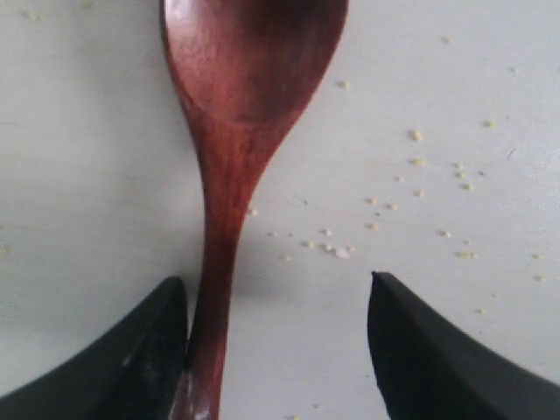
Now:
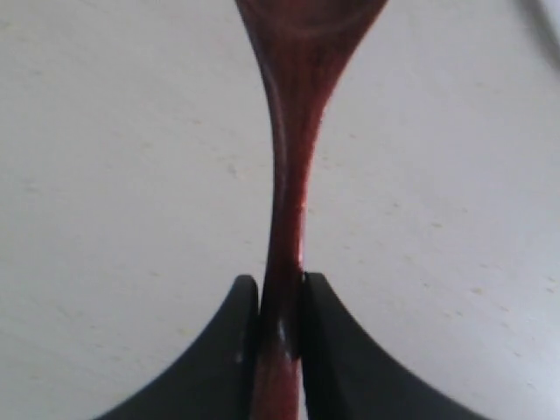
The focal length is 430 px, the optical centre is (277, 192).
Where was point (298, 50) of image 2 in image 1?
moved
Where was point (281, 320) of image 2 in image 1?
moved
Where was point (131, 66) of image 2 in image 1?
[138, 180]
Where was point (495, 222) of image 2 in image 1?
out of view
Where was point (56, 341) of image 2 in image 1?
out of view
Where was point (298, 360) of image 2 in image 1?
on the gripper
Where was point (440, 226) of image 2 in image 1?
out of view
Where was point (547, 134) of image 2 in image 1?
out of view
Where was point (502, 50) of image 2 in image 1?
out of view
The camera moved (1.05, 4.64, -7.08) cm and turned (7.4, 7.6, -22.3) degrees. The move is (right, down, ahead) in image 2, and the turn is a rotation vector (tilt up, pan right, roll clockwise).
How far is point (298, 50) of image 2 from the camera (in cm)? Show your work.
Same point in image 1: it moved, so can't triangulate
Depth ~ 9.3 cm
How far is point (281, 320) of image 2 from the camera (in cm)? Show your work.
Same point in image 1: it moved, so can't triangulate
Depth ~ 10.3 cm
